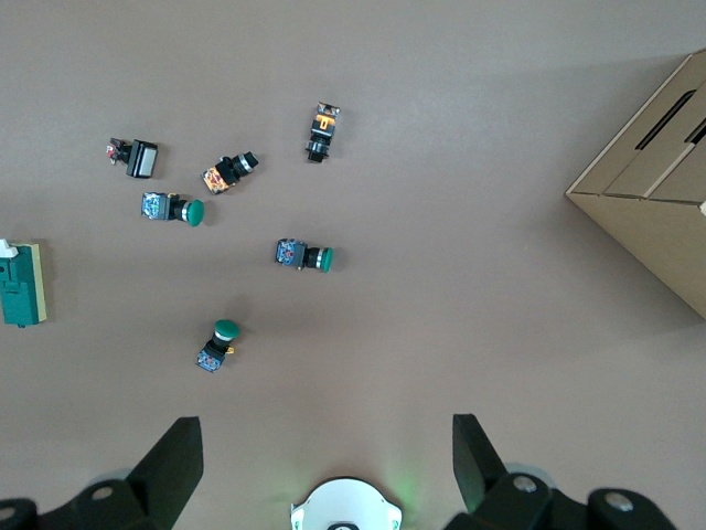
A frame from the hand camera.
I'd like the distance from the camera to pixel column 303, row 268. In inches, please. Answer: about 25.4 inches
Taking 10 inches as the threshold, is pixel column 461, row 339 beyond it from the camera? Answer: yes
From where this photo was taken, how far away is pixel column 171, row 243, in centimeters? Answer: about 63.8 centimeters
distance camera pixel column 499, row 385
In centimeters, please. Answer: about 68.3 centimeters
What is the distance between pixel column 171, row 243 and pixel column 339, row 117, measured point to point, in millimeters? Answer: about 310 millimeters
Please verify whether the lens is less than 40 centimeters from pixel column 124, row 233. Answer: no
